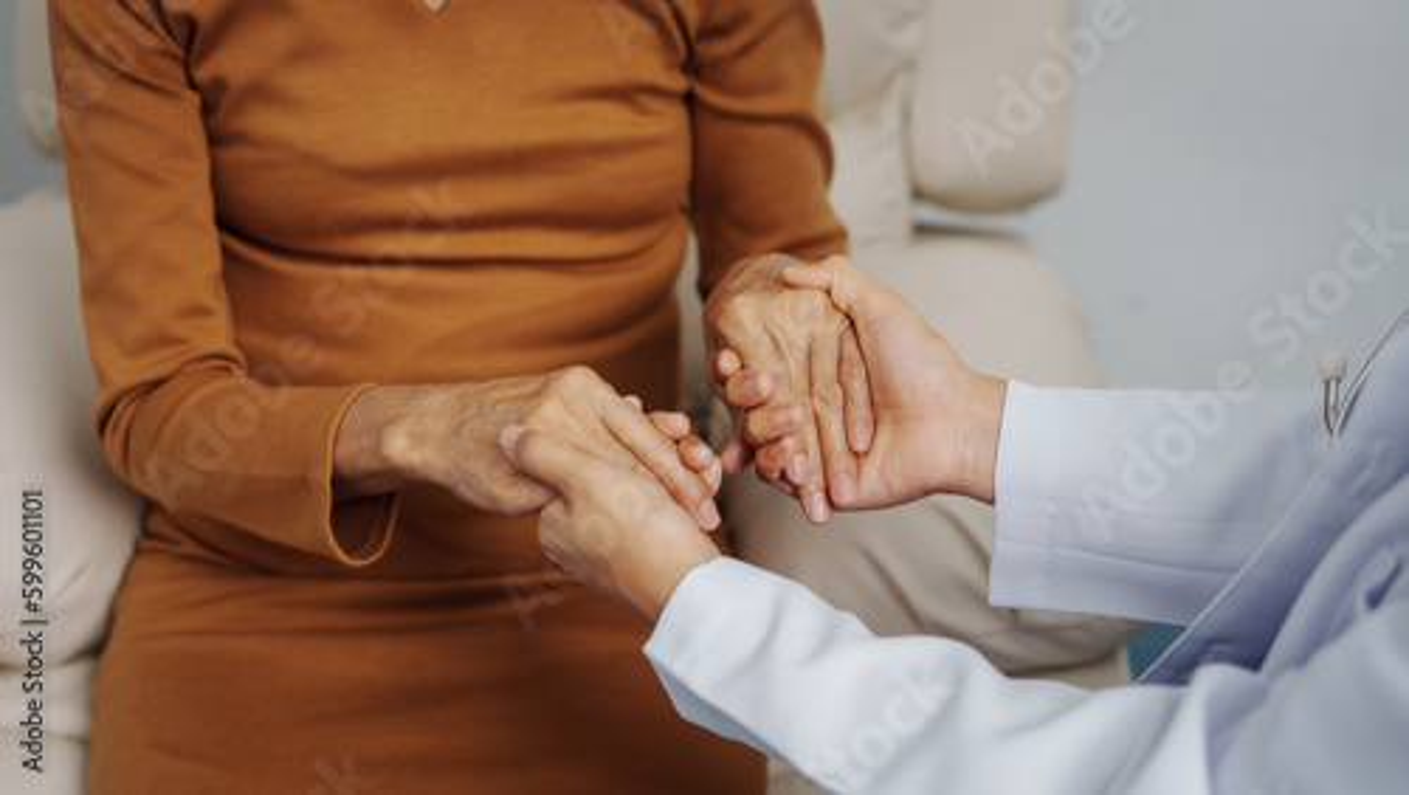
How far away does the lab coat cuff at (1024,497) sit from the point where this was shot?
Approx. 106.3 cm.
